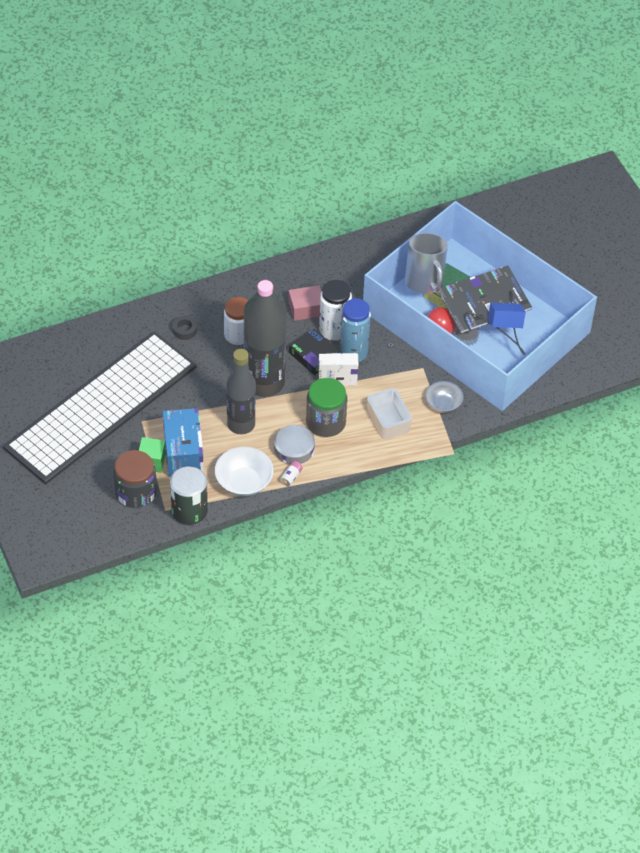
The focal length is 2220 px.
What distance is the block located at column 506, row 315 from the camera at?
The depth is 4.70 meters.
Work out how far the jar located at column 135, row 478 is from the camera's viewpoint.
Depth: 4.47 meters.
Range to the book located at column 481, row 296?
Its depth is about 4.77 meters.
